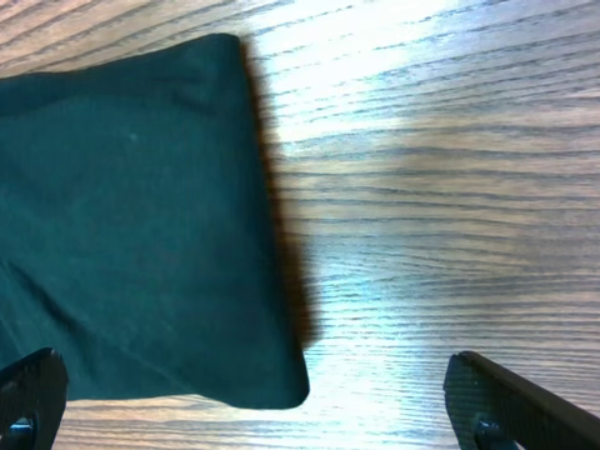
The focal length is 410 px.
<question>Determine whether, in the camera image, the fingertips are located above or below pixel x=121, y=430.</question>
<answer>In the camera image, the fingertips are above pixel x=121, y=430.</answer>
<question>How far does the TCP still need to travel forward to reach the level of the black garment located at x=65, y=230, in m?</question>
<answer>The black garment located at x=65, y=230 is 0.126 meters ahead.</answer>
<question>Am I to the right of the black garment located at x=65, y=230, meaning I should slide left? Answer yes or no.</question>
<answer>yes</answer>
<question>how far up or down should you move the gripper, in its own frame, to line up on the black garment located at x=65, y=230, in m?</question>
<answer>It's 0.024 meters down in the gripper's frame.</answer>
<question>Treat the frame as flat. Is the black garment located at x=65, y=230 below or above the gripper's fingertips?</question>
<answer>The black garment located at x=65, y=230 appears above the gripper's fingertips in the frame.</answer>
